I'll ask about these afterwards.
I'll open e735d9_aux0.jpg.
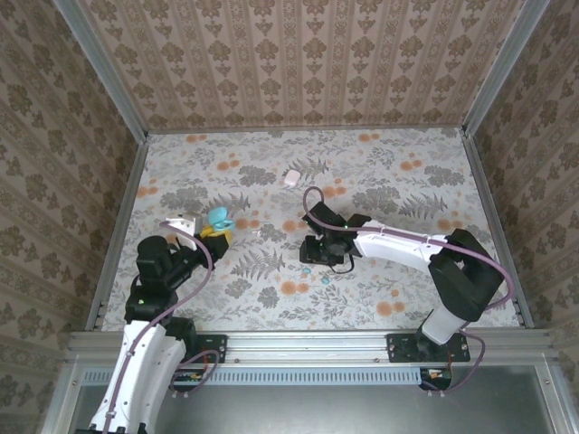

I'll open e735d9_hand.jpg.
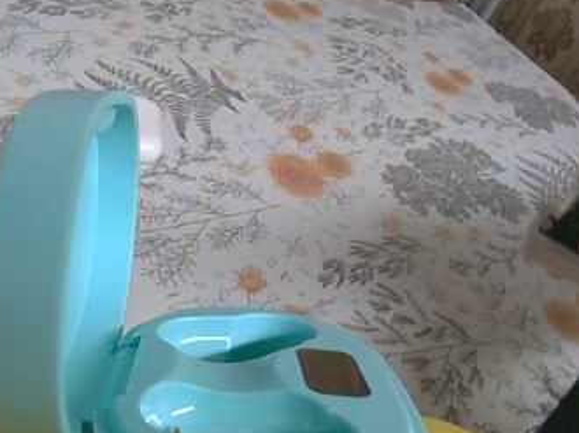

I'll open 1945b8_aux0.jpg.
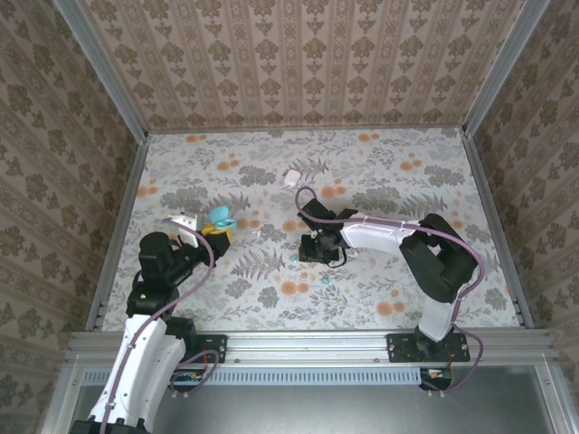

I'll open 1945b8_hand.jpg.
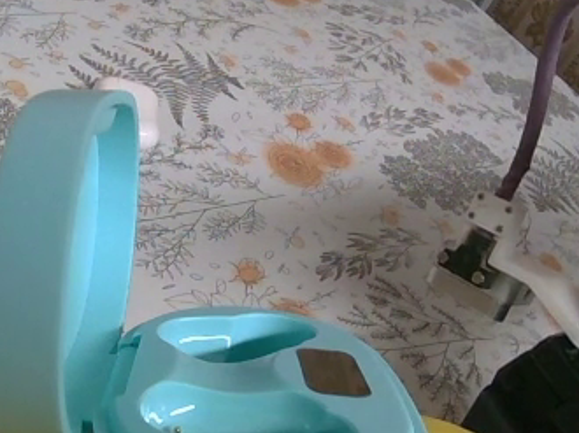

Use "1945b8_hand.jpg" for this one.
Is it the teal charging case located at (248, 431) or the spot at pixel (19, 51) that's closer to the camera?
the teal charging case located at (248, 431)

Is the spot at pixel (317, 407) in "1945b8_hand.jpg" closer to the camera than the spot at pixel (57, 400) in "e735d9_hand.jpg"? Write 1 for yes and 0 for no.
0

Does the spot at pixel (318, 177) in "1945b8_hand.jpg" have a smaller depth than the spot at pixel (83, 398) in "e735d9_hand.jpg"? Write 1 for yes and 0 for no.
0

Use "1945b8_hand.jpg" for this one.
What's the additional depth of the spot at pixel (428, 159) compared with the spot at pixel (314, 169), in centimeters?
7.6 cm

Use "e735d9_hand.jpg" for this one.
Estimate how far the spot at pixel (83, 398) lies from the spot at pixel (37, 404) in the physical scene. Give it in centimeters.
1.7 cm

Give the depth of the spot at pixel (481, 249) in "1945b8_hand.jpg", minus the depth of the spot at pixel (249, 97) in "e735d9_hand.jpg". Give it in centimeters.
-24.1 cm

